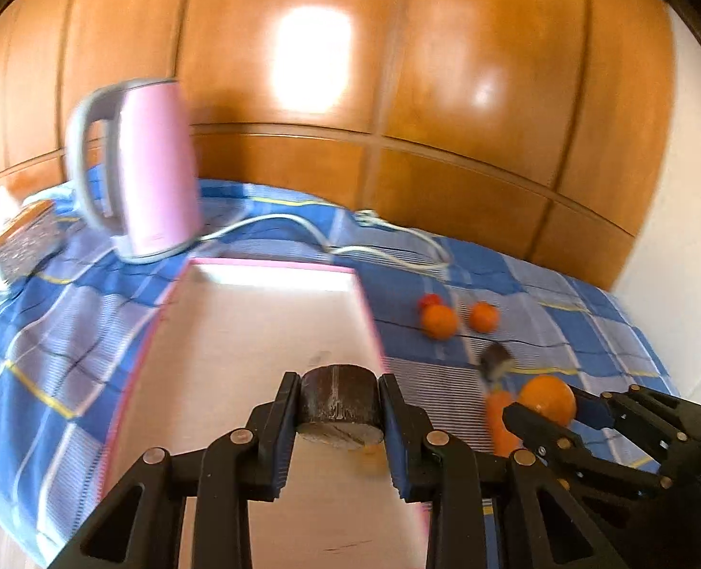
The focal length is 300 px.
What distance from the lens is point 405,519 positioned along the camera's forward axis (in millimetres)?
133

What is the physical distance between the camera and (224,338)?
9.45 inches

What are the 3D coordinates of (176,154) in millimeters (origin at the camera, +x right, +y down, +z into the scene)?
(-207, -162, 286)

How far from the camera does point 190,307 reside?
0.845 ft

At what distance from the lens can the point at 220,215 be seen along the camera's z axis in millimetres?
453

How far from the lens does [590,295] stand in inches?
19.24

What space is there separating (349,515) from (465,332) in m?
0.241

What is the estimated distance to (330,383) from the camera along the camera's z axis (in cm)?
9.9

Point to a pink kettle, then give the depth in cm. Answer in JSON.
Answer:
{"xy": [148, 171], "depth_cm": 26.3}

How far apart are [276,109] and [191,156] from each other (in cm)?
17.9

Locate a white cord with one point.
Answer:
[347,249]

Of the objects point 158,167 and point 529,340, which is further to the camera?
point 529,340

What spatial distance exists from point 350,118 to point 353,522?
0.510 metres

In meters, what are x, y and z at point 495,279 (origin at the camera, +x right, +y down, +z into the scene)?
(0.229, -0.010, 0.427)

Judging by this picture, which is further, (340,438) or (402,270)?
(402,270)

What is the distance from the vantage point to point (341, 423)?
0.088m

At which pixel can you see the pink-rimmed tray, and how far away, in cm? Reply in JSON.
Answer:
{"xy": [263, 315], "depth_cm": 27.5}

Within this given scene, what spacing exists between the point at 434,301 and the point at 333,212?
0.801 ft

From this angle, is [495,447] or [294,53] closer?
[495,447]

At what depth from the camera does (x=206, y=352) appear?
8.75 inches
